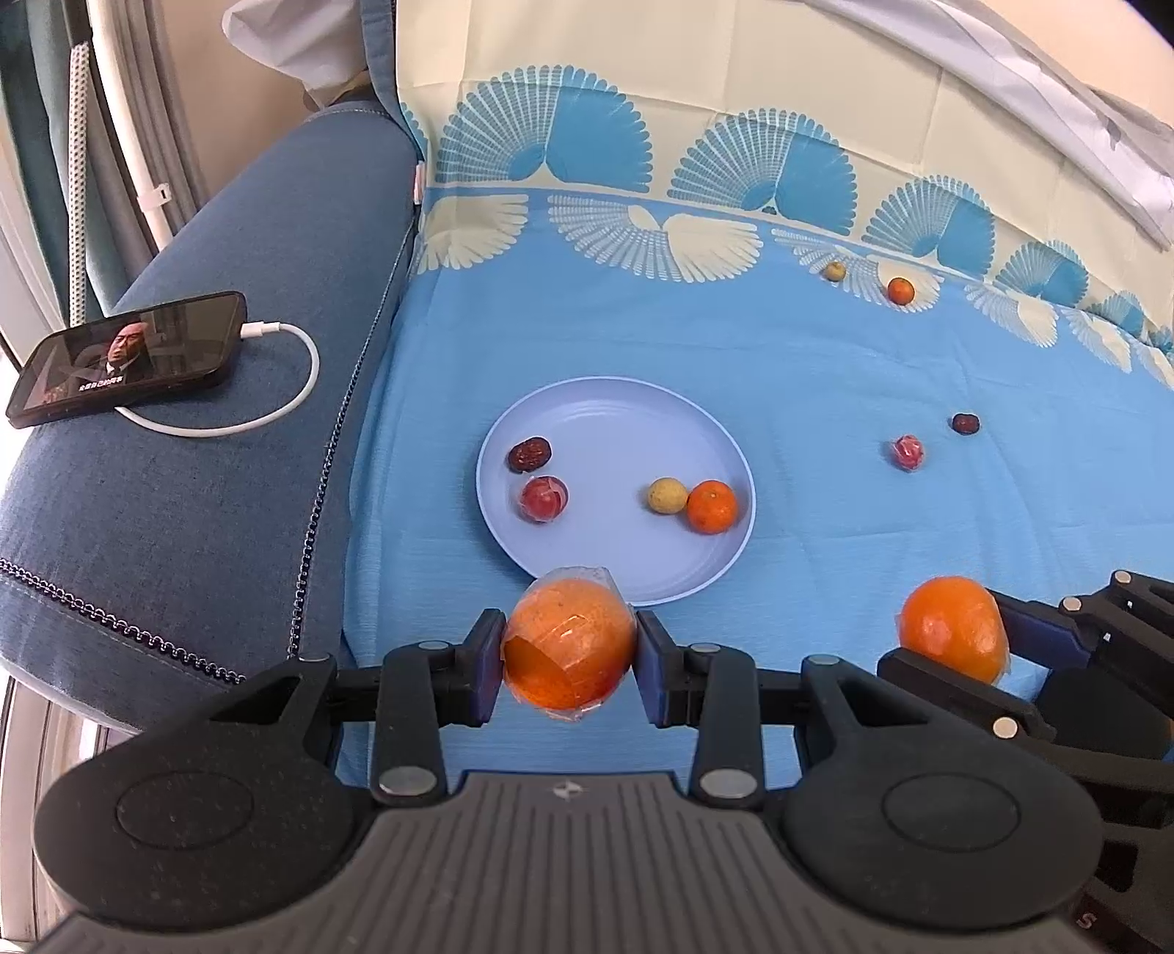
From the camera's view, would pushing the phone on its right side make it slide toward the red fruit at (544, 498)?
No

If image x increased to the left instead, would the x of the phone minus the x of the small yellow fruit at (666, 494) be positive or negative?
Positive

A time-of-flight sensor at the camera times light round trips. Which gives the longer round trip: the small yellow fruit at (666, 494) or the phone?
The small yellow fruit

